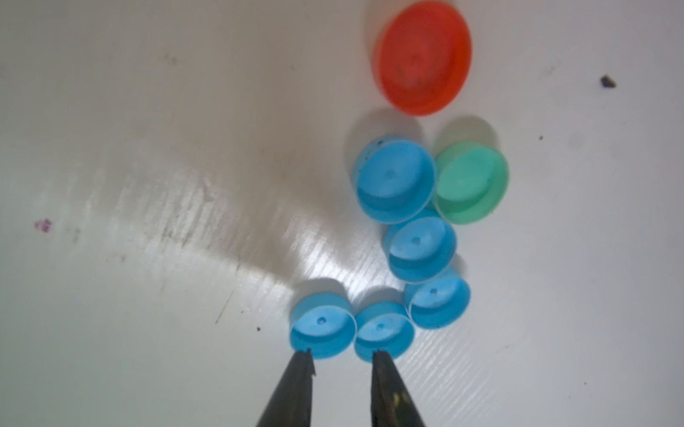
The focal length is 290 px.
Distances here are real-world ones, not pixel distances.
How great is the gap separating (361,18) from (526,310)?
0.141 metres

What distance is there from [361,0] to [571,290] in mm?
152

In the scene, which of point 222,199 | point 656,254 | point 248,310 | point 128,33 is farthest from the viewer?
point 656,254

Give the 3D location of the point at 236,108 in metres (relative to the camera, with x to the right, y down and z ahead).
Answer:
(-0.029, -0.028, 0.079)

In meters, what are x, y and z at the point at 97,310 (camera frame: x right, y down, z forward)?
(-0.083, 0.031, 0.099)

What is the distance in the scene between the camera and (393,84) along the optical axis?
0.081 metres

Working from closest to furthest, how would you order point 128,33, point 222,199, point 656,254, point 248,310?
point 128,33 → point 222,199 → point 248,310 → point 656,254

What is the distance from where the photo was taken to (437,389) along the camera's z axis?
0.156 meters

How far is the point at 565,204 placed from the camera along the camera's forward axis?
116 millimetres

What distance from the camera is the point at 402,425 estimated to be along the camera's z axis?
0.066 metres

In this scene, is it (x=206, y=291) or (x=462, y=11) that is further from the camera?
(x=206, y=291)

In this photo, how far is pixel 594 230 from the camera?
0.413ft

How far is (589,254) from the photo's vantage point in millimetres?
132

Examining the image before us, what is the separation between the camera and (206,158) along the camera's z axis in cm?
8.4

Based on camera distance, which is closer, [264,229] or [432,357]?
[264,229]

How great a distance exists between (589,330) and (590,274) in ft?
0.133

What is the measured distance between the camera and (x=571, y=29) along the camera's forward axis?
0.086 meters

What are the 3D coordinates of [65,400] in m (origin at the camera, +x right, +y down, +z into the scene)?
(-0.107, 0.067, 0.114)

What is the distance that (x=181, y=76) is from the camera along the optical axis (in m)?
0.074

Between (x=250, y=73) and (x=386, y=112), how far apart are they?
0.132 ft

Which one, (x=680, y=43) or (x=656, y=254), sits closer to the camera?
(x=680, y=43)

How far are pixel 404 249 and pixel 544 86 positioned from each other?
0.069 metres

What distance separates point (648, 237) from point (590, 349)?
0.070 m
